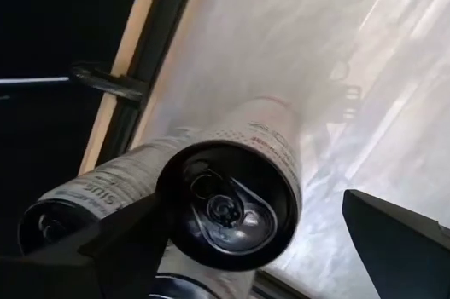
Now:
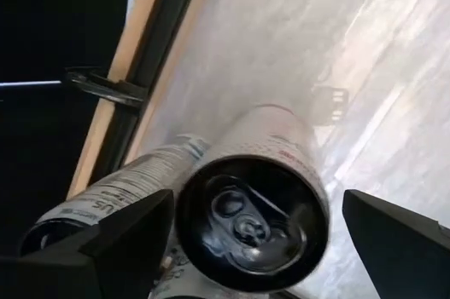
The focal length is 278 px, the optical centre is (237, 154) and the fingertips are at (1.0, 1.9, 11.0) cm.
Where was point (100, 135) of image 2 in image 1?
[104, 128]
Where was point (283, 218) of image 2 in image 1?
[256, 201]
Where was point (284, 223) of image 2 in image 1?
[257, 206]
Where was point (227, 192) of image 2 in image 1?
[204, 175]
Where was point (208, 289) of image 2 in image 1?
[191, 268]
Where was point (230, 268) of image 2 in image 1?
[207, 247]
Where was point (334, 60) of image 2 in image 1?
[346, 57]
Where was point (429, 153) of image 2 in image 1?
[433, 149]
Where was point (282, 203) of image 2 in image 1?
[254, 187]
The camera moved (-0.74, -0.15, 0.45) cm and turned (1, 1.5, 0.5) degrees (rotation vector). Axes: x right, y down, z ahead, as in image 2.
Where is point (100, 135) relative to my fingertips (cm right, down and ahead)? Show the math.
Match in image 1: (104, 128)
Lens distortion: small
Without the rotation = (104, 128) rotated by (-1, -1.5, -0.5) degrees = (95, 134)
Parallax in x = 95 - 100 = -5 px, too small to triangulate
Depth by eye: about 24.9 cm
Right of the camera = (x - centre x) * depth / focal length = (100 - 237) * 24.9 / 278 = -12.3 cm
Down from the camera = (y - centre y) * depth / focal length = (135 - 154) * 24.9 / 278 = -1.7 cm
From the fingertips = (right, down, depth) - fingertips = (-12.3, -1.7, 24.9) - (1.0, 1.9, 11.0) = (-13.3, -3.6, 13.9) cm
If I closed now, would that point be between the fingertips? no
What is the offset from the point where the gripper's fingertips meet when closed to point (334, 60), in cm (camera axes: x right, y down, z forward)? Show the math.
Match in image 1: (346, 57)
Lens distortion: small
Without the rotation = (346, 57) rotated by (-1, -1.5, -0.5) degrees = (336, 62)
Parallax in x = 336 - 334 = 2 px, too small to triangulate
Depth by eye: about 21.0 cm
Right of the camera = (x - centre x) * depth / focal length = (334 - 237) * 21.0 / 278 = 7.3 cm
Down from the camera = (y - centre y) * depth / focal length = (60 - 154) * 21.0 / 278 = -7.1 cm
From the fingertips = (right, down, depth) - fingertips = (7.3, -7.1, 21.0) - (1.0, 1.9, 11.0) = (6.3, -9.0, 10.0) cm
If I closed now, would that point be between the fingertips? no
